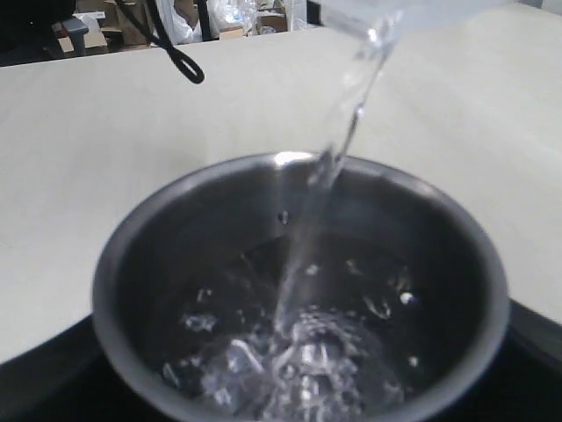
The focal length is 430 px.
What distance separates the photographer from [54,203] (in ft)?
0.811

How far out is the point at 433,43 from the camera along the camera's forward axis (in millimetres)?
447

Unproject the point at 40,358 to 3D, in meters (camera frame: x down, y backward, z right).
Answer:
(0.025, -0.066, -0.036)

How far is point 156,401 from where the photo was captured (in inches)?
2.18

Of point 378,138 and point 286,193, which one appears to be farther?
point 378,138

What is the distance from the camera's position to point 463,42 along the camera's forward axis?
44.4 cm

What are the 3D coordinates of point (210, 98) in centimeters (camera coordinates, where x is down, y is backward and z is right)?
(-8.0, -36.5, -5.9)

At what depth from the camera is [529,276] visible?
180 mm

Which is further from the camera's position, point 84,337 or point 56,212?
point 56,212

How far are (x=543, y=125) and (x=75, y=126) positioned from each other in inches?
13.08

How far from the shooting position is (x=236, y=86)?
15.06 inches

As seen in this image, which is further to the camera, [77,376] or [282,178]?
[282,178]

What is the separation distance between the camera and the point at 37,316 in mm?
179

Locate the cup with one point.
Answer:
(457, 265)

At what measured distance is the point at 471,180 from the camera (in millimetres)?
240

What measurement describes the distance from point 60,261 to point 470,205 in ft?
0.665

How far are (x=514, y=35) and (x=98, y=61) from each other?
0.436m

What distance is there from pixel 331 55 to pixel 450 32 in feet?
0.470
